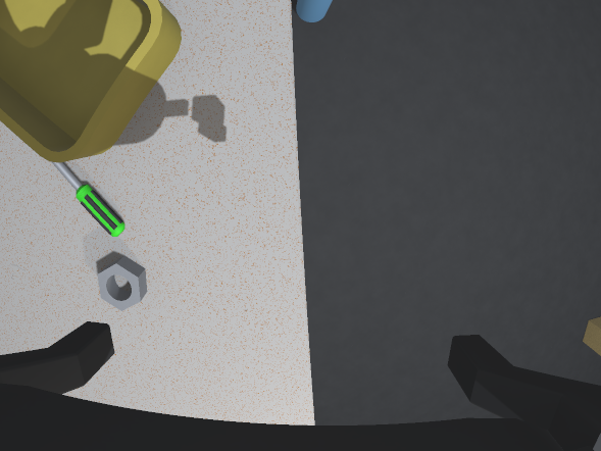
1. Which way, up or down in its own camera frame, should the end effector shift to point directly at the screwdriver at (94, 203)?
up
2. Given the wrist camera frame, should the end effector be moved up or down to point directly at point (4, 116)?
up
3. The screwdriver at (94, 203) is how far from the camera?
~265 mm
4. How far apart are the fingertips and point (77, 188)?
~258 mm
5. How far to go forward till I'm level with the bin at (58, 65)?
~173 mm
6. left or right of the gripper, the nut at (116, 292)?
left
